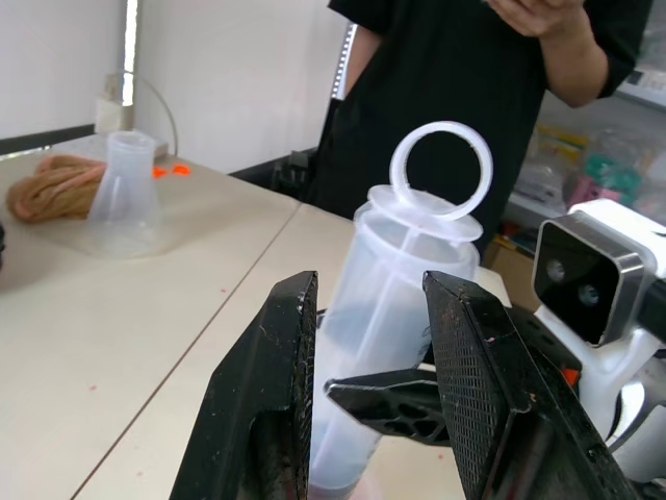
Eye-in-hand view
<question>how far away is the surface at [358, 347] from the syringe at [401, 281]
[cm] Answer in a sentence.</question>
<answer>The vector from the syringe at [401, 281] to the surface at [358, 347] has a length of 2.9 centimeters.</answer>
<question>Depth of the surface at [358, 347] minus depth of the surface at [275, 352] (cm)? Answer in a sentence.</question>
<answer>Along the optical axis, the surface at [358, 347] is offset behind the surface at [275, 352] by 7.7 centimeters.</answer>
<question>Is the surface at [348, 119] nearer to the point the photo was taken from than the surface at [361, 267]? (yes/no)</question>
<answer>No.</answer>
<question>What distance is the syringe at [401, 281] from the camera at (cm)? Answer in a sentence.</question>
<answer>The distance from the camera to the syringe at [401, 281] is 13.3 centimeters.</answer>
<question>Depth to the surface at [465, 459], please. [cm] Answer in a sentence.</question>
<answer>The distance between the lens and the surface at [465, 459] is 7.3 centimeters.</answer>
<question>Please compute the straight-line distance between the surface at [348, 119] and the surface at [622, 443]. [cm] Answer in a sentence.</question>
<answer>A straight line from the surface at [348, 119] to the surface at [622, 443] would be 69.0 centimeters long.</answer>
